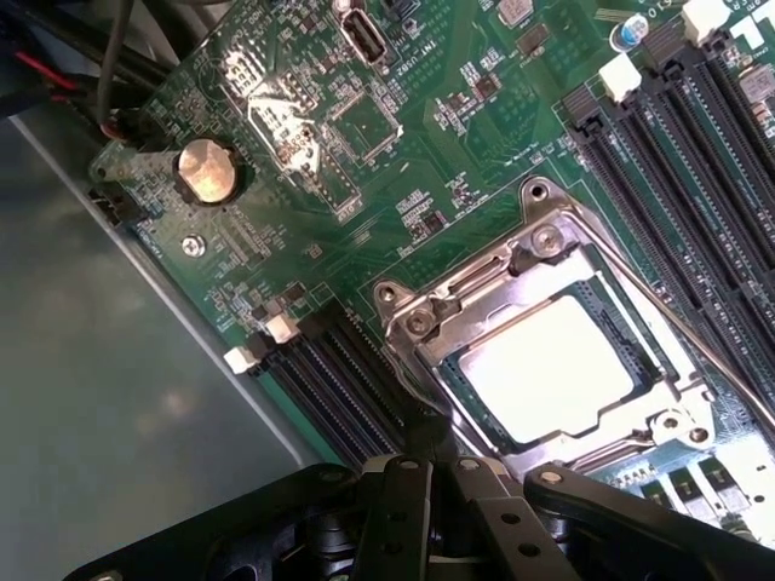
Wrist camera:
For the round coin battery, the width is 20 millimetres.
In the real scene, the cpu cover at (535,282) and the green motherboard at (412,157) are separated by 52 millimetres, point to point.
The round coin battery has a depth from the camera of 150 millimetres.
